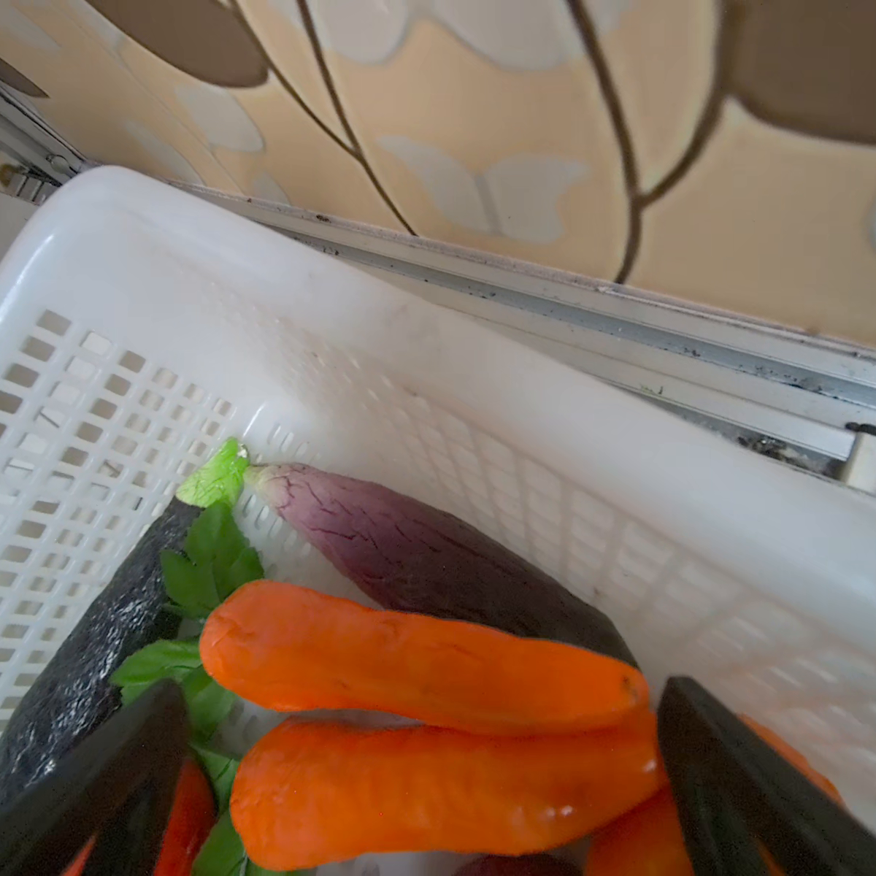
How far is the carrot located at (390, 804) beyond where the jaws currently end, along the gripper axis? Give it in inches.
0.3 in
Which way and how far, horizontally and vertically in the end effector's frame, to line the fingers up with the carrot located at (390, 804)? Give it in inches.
left: 0.3 in, down: 1.7 in
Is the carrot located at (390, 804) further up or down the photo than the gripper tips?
down
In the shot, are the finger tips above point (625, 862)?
yes
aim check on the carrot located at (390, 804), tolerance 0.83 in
no
